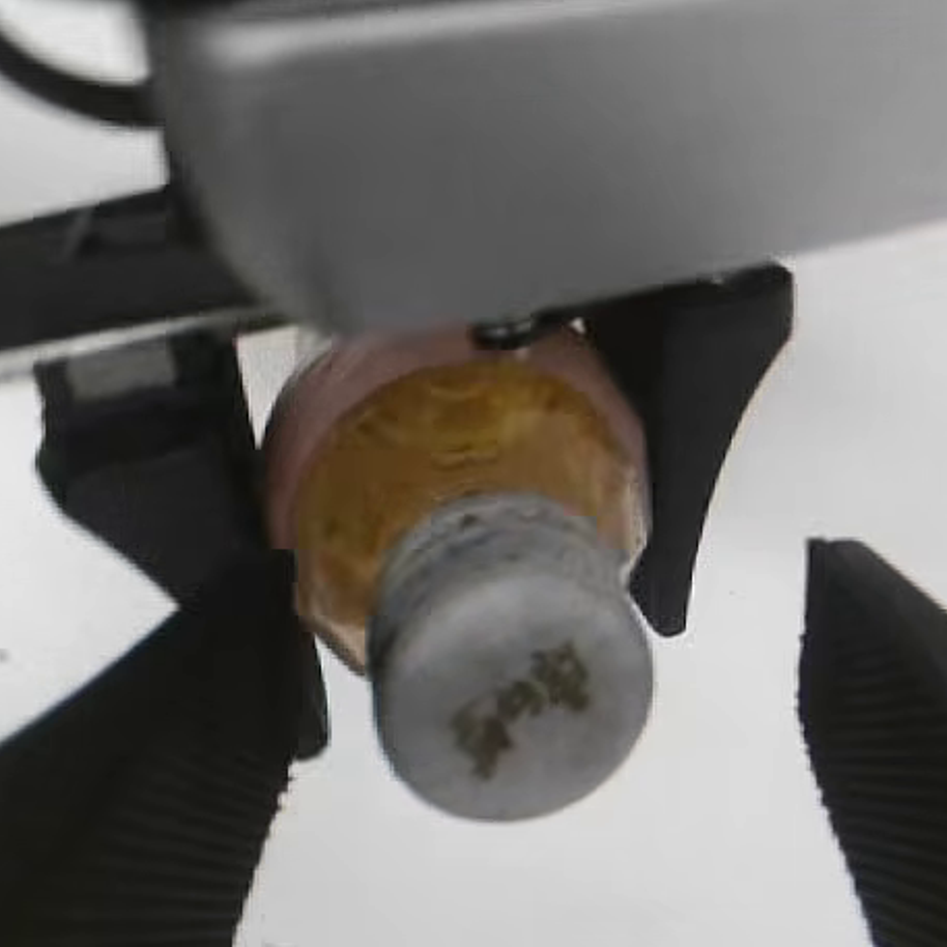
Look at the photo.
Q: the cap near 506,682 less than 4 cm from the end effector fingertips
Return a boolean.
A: true
